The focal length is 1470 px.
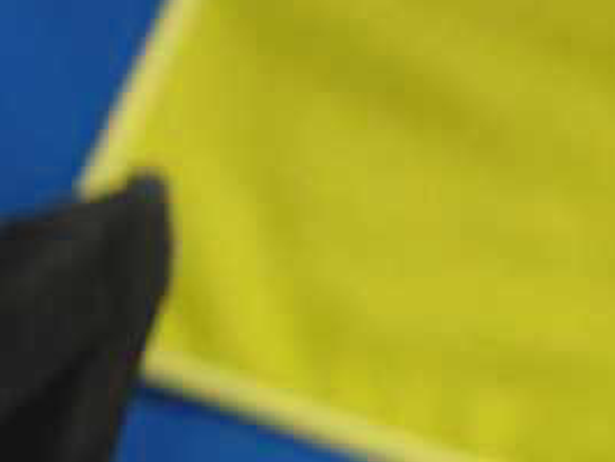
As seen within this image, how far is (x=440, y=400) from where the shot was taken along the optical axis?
0.279 metres

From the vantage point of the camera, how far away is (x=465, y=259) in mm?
293

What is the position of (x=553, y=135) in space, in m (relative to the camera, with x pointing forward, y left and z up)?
(0.305, -0.051, 0.020)

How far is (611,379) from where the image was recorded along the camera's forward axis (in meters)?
0.279

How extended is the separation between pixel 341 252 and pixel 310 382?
0.028m

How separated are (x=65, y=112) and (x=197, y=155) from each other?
31mm

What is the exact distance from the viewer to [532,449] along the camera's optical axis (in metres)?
0.273

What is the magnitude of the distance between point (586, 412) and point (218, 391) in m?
0.069

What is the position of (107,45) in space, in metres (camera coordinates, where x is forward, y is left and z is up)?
(0.322, 0.043, 0.041)

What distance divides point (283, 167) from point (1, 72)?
66 millimetres

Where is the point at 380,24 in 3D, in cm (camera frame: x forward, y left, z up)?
(32.1, -1.6, 4.5)

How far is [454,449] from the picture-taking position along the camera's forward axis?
0.274m

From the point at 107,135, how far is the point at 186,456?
7.3 centimetres

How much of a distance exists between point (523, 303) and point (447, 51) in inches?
2.43

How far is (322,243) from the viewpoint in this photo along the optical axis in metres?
0.297

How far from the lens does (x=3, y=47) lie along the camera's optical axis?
1.060 feet

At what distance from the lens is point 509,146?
305 millimetres

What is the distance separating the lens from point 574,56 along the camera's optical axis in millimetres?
314
